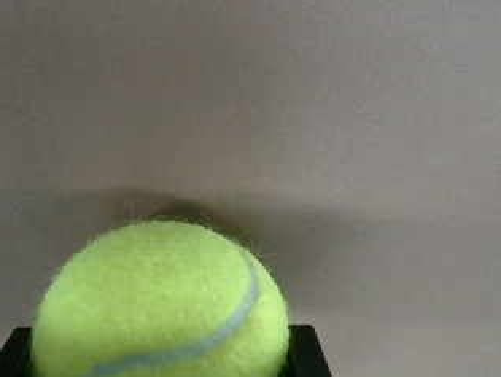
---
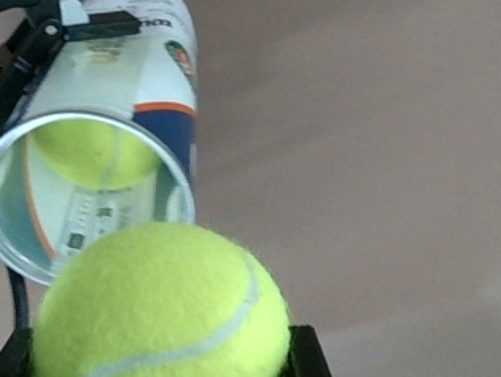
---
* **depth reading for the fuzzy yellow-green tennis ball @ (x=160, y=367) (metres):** 0.124
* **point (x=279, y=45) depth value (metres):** 0.420
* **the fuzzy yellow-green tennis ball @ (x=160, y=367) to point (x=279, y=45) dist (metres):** 0.327
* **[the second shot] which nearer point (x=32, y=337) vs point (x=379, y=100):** point (x=32, y=337)
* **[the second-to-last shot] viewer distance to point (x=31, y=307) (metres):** 0.180
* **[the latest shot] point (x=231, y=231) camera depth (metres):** 0.527
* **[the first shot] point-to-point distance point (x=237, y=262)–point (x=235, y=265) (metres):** 0.001
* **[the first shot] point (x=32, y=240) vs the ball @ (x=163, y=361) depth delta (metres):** 0.047
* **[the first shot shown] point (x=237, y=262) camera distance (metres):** 0.138
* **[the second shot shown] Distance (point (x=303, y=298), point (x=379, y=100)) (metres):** 0.210
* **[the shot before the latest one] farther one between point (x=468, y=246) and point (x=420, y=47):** point (x=468, y=246)
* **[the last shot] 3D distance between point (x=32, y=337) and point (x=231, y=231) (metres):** 0.378
